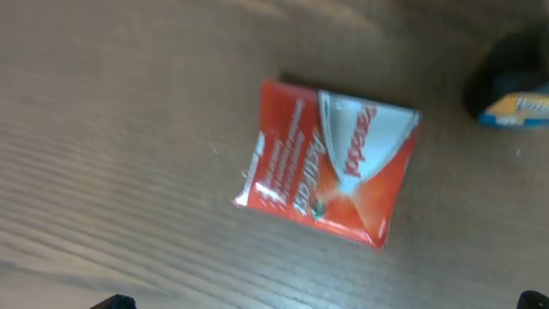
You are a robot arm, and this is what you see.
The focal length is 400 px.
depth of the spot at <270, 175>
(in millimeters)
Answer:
201
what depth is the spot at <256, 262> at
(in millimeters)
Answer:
232
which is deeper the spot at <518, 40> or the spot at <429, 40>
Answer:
spot at <429, 40>
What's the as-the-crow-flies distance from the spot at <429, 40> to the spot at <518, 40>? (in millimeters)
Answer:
76
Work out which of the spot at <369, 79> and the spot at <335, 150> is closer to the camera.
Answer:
spot at <335, 150>
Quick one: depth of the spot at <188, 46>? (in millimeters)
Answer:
260
